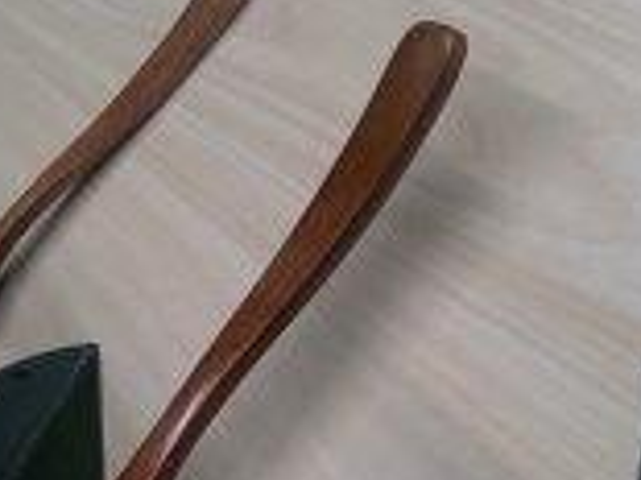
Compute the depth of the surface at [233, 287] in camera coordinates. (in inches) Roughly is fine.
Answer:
8 inches
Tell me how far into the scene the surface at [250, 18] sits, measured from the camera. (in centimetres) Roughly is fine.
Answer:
26 centimetres
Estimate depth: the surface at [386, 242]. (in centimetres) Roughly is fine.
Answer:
20 centimetres
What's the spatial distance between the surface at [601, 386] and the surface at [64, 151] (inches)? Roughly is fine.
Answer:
7 inches
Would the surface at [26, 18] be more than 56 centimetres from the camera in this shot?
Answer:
no
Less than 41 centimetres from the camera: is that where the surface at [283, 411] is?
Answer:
yes
